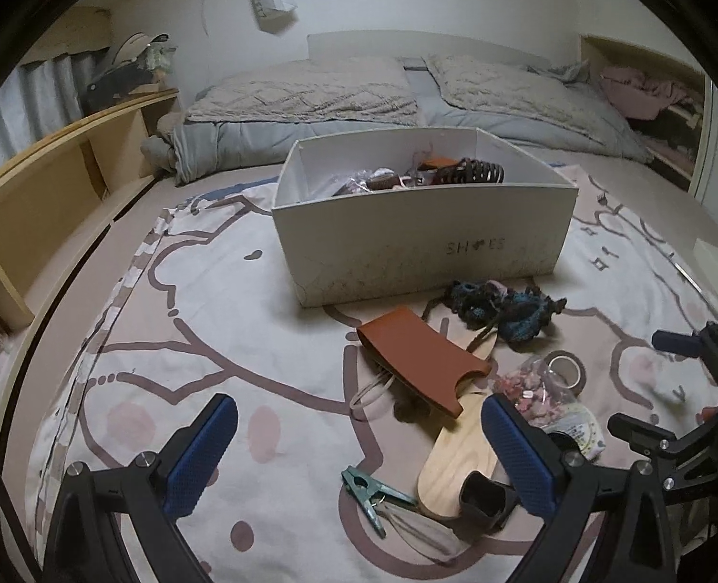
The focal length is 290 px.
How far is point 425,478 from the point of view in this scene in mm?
146

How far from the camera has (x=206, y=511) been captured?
138 mm

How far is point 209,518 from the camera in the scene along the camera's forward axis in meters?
0.13

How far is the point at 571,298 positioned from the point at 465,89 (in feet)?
2.77

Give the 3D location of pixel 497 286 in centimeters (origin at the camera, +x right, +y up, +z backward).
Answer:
(12.9, 0.6, -25.0)

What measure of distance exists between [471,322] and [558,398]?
107mm

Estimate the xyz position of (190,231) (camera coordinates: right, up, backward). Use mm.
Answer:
(-275, 102, -417)

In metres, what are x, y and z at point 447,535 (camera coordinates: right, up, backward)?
(0.056, -0.149, -0.128)

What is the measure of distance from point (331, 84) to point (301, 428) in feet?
3.02

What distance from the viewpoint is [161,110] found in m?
0.86

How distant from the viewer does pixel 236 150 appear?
67.7 cm

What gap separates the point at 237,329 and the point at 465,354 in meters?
0.22

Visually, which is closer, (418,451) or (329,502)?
(329,502)

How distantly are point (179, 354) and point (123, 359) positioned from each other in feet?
0.25

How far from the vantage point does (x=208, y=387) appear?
0.22 metres

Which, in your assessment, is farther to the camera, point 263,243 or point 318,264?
point 263,243

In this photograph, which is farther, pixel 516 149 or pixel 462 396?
pixel 516 149

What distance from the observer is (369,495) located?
0.15m

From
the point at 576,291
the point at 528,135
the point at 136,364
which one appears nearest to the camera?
the point at 136,364

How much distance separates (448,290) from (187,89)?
1316 mm

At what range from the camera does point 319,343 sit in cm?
26.0

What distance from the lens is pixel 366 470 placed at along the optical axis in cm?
16.9

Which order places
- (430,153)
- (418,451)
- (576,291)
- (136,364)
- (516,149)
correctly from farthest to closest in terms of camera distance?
(430,153), (516,149), (576,291), (136,364), (418,451)
